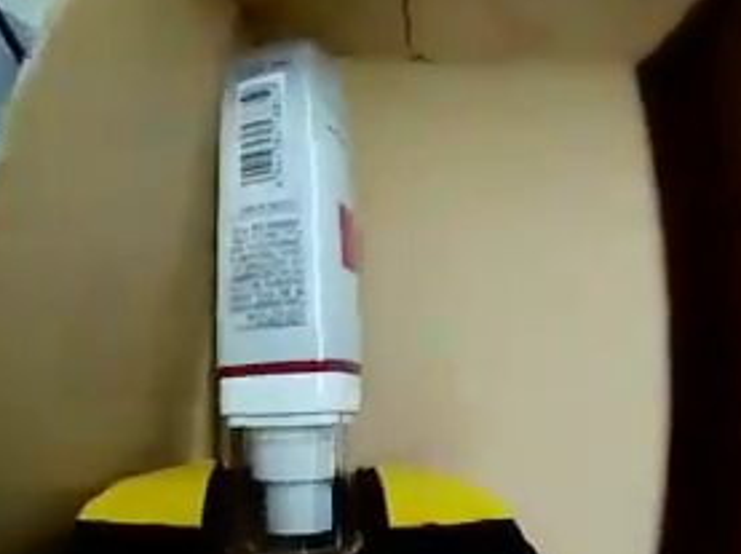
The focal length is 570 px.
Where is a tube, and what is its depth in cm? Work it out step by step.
Position in the image: (284, 188)
Endpoints: (218, 302), (357, 302)
Apparent size = 357 - 218 = 139 px
Real size ~ 2.9 cm
Distance from the camera = focal length * real size / apparent size = 570 * 2.9 / 139 = 11.9 cm
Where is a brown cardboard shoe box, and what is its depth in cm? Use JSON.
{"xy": [712, 277], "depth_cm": 11.9}
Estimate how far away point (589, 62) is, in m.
0.149
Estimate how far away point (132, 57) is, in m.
0.100
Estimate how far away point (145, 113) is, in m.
0.107
